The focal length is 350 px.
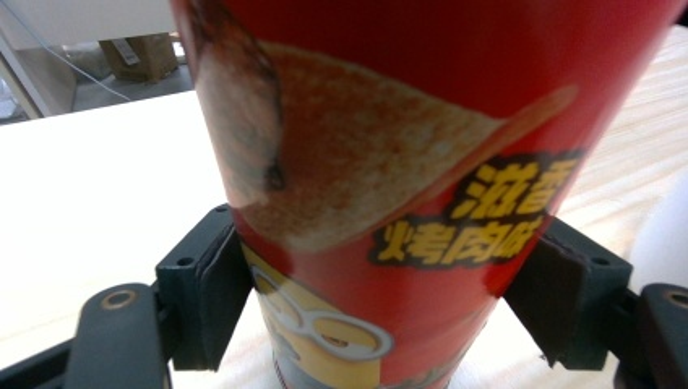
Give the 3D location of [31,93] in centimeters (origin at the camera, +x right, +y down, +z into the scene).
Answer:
(-105.3, -34.3, 117.8)

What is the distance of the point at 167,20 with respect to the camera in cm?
125.3

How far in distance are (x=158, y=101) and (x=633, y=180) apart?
34.0cm

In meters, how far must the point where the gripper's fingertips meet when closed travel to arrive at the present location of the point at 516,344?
0.087

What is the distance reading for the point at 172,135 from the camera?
9.45 inches

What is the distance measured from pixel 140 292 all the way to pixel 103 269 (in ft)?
0.405

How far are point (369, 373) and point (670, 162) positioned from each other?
27.8cm

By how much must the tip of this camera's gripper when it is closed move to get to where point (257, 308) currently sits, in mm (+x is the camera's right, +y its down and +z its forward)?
(-46, 40, 33)

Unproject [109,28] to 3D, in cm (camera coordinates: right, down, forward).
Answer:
(-79.5, -56.5, 118.3)

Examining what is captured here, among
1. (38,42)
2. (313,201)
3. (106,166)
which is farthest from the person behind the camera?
(38,42)

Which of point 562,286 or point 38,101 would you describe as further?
point 38,101

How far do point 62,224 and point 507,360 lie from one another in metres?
0.220

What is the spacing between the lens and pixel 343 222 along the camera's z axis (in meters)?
0.049

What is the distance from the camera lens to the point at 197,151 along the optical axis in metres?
0.228

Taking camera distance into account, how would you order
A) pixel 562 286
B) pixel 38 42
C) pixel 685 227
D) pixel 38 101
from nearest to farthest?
pixel 562 286
pixel 685 227
pixel 38 42
pixel 38 101

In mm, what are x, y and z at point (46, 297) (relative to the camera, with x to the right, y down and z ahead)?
(-129, 45, 151)

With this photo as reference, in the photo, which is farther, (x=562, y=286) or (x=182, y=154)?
(x=182, y=154)

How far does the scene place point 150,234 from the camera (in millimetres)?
178

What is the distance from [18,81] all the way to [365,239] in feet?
5.158

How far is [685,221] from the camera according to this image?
0.128 meters

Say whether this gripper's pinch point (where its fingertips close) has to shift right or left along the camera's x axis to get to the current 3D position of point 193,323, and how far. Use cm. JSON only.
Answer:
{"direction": "left", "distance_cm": 3.9}

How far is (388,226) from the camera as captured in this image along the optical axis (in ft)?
0.158

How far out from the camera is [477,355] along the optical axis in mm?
140

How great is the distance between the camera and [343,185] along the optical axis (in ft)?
0.147

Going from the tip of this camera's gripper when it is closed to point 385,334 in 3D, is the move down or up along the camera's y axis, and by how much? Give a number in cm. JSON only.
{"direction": "down", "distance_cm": 1.9}

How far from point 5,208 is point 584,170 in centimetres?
34.1

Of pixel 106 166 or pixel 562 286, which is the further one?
pixel 106 166
